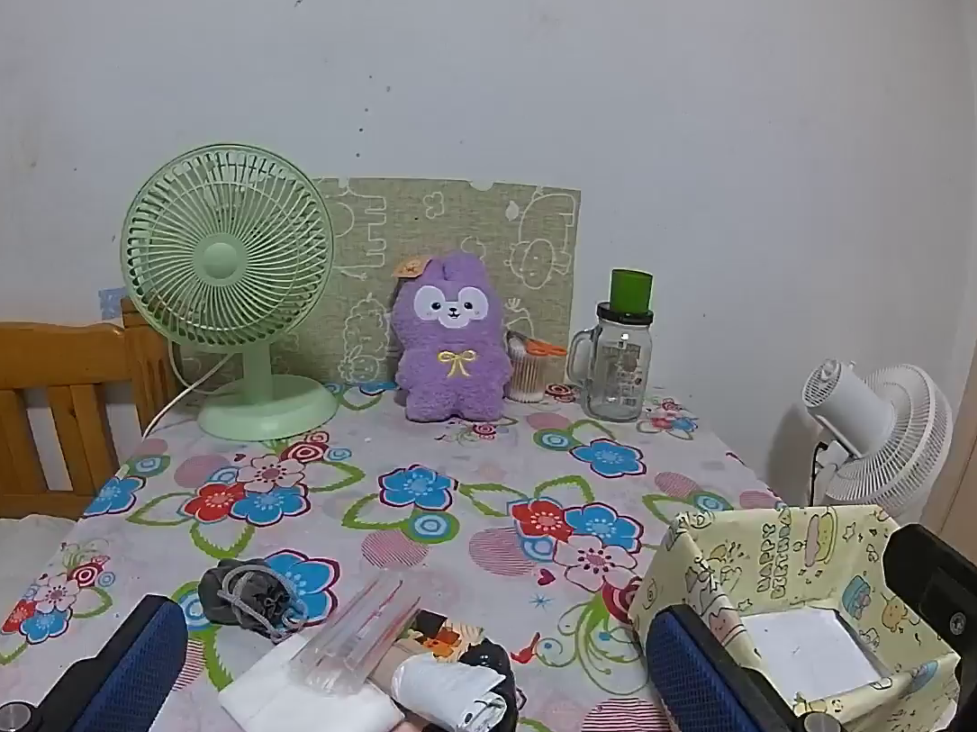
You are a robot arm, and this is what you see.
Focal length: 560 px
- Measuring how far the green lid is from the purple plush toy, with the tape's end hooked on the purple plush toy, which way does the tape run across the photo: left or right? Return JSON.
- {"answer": "right"}
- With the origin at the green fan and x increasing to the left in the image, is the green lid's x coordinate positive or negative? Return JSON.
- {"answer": "negative"}
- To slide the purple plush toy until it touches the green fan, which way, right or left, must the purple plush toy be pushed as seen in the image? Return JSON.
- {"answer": "left"}
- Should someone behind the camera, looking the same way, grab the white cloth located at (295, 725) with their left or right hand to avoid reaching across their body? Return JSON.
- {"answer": "left"}
